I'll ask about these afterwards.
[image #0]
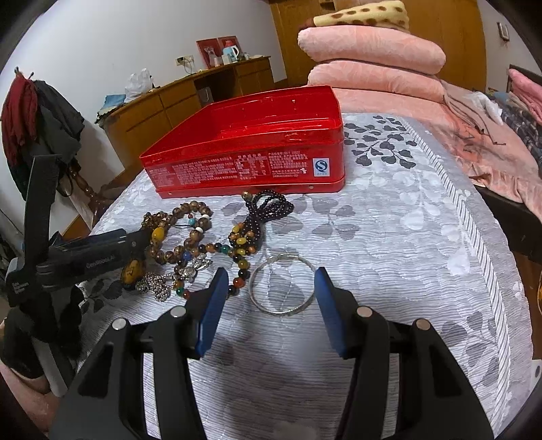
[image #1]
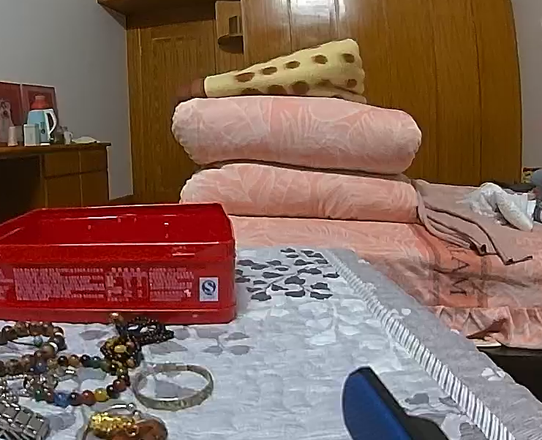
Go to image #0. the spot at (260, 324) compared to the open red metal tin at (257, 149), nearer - the spot at (260, 324)
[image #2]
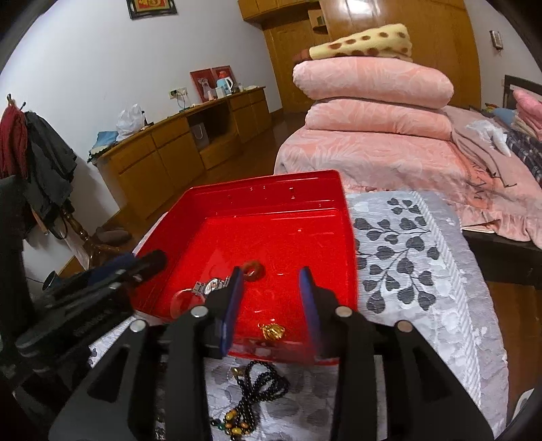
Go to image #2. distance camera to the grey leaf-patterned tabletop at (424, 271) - 7.4 inches
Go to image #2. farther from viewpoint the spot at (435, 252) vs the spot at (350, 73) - the spot at (350, 73)
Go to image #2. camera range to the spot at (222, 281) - 9.2 inches
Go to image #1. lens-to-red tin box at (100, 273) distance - 13.4 inches
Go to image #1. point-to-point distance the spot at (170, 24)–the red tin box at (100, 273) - 165.3 inches
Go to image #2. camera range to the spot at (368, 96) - 24.2 inches
